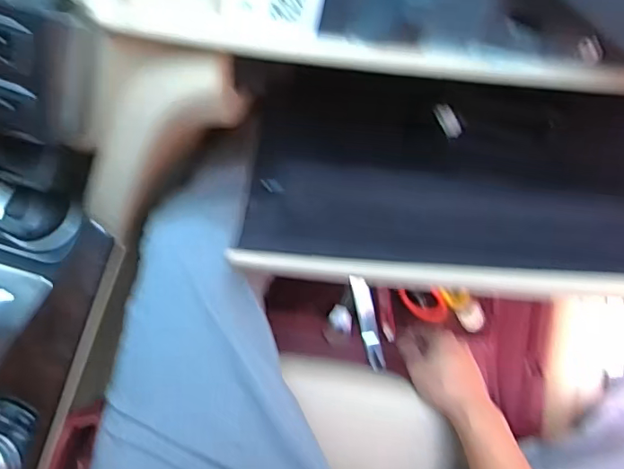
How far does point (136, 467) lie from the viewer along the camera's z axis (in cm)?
44.3

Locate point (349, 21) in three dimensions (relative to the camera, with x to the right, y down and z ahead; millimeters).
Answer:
(19, -108, 271)

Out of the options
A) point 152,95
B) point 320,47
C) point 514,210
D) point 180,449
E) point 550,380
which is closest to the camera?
point 320,47

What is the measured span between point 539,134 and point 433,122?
10.5 cm

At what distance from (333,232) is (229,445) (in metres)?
0.213

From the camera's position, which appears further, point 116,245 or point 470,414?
point 470,414

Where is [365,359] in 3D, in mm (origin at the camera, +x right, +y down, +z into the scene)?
(83, 197, 807)

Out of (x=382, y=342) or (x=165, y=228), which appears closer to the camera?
(x=165, y=228)

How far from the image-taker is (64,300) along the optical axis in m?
0.475

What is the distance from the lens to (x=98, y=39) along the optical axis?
0.964ft

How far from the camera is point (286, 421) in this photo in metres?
0.489

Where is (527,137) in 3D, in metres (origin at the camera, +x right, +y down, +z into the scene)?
(0.204, -0.091, 0.513)

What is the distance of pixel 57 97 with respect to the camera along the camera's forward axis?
32.8cm

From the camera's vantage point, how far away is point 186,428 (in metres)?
0.448

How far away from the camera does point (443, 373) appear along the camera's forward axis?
58.2 centimetres

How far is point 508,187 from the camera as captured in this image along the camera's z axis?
50.9 cm

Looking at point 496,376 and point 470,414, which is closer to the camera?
point 470,414

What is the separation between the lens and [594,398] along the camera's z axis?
29.15 inches

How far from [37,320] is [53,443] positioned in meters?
0.119

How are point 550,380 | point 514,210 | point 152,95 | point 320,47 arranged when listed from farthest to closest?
point 550,380 > point 514,210 > point 152,95 > point 320,47

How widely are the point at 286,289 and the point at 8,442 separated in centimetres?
44.7

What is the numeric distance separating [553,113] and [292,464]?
1.325 ft

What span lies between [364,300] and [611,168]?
1.292 feet
